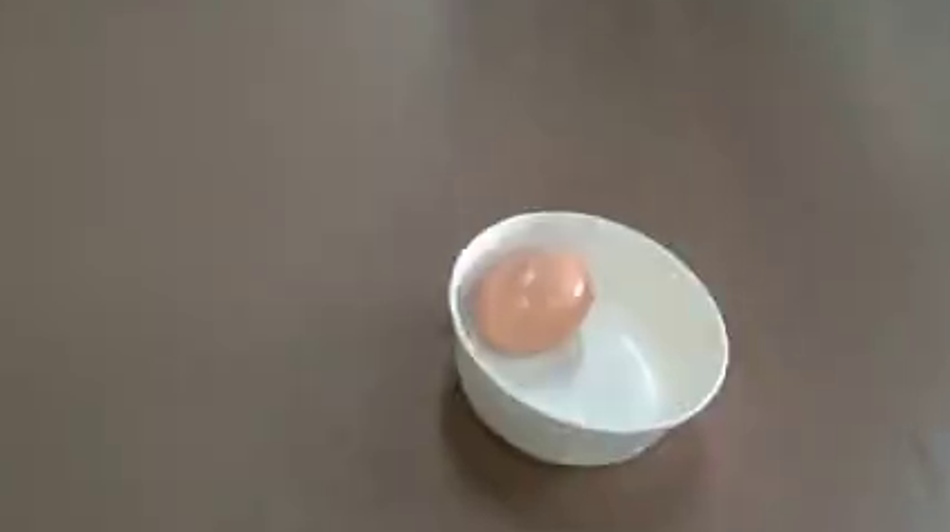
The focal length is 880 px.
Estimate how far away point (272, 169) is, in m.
0.44
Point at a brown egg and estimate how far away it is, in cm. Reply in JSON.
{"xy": [537, 295], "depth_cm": 37.4}
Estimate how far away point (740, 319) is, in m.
0.45
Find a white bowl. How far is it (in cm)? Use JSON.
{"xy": [641, 367], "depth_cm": 39.9}
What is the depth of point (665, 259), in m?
0.39
